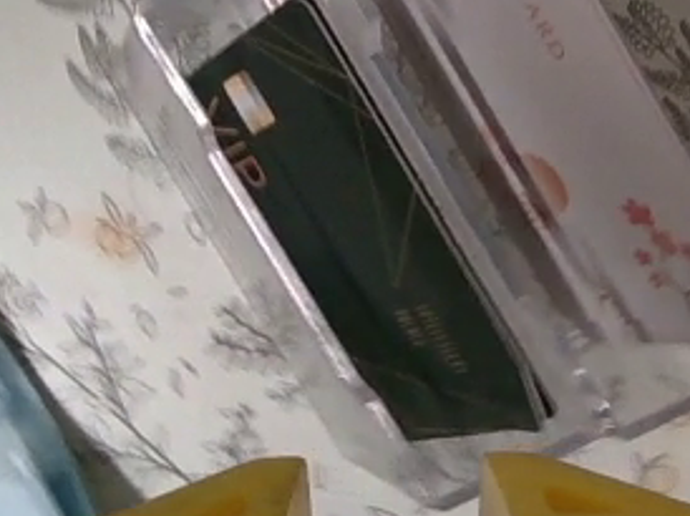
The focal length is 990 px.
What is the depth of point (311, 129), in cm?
17.5
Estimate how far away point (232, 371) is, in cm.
21.5
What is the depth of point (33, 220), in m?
0.213
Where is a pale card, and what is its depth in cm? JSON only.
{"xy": [542, 89], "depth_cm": 16.0}
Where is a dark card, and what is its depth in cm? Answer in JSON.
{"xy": [366, 252], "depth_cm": 18.0}
